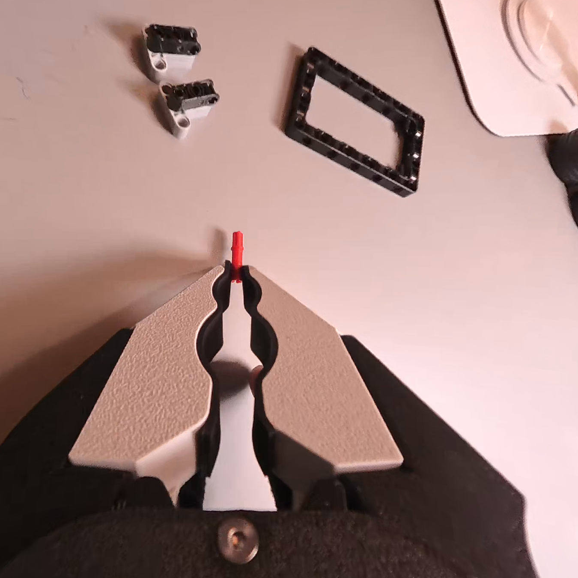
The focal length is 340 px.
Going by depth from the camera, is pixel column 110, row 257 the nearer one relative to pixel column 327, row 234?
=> Yes
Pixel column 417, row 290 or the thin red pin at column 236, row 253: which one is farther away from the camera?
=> pixel column 417, row 290
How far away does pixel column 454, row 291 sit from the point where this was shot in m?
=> 0.234
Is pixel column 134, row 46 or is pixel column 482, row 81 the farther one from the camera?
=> pixel column 482, row 81
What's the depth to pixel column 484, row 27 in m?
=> 0.301
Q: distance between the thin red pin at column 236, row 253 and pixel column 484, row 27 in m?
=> 0.295
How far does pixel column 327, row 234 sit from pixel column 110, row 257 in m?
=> 0.111
